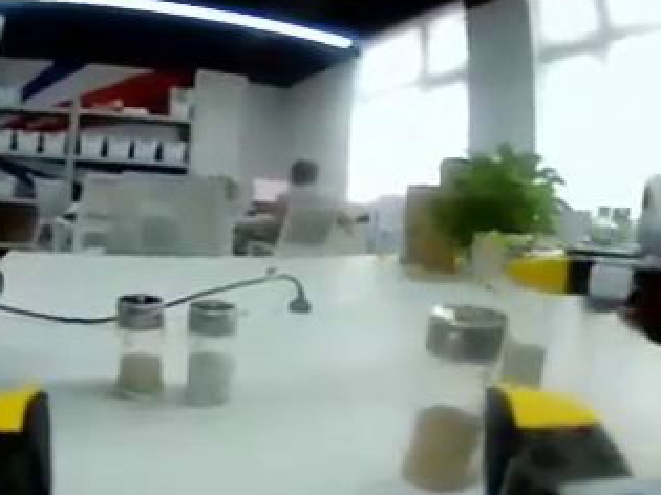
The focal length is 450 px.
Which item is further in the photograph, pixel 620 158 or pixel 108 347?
pixel 620 158

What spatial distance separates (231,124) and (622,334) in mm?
5304

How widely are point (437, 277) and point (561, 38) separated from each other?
228.0 centimetres

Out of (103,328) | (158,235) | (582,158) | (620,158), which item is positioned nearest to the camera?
(103,328)

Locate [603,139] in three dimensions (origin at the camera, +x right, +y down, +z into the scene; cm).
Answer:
(169.1, -59.5, 224.4)

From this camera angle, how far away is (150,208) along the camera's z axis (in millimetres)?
1615

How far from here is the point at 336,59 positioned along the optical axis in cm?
482.3

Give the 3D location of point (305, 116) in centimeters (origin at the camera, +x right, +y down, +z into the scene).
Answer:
(-30.6, -168.0, 545.2)

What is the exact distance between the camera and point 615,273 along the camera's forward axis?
0.26 m

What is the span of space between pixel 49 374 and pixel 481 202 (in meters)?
1.03

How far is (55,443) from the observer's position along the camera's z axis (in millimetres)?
253

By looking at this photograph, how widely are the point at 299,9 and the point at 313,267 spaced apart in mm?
3206

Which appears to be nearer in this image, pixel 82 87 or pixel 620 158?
pixel 620 158

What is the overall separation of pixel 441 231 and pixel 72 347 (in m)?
1.04

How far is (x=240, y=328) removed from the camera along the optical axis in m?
0.61

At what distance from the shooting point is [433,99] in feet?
11.68

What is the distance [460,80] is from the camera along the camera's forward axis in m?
3.29

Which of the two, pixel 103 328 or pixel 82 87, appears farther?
pixel 82 87

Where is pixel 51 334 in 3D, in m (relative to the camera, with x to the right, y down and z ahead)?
(-0.342, 0.119, 0.460)

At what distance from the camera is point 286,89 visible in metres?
5.73

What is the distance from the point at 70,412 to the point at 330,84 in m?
5.10

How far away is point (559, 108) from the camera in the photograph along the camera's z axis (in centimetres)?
250.8

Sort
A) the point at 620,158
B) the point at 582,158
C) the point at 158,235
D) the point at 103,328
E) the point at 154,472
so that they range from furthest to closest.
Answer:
the point at 582,158, the point at 620,158, the point at 158,235, the point at 103,328, the point at 154,472
